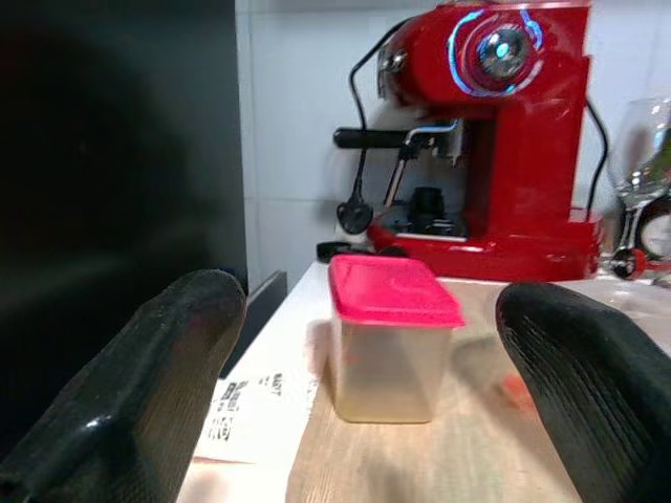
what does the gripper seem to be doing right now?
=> reaching for a lidded container
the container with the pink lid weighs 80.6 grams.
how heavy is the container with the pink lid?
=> it weighs 80.6 grams.
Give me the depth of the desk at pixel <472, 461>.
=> Approx. 20.8 centimeters
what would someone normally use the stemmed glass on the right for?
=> it's normally used for drinking wine or other drinks.
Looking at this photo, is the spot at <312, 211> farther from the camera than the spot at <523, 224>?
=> Yes
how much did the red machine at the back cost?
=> i can't tell its price from the photo.
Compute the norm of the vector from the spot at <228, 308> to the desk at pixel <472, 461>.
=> Approx. 17.4 centimeters
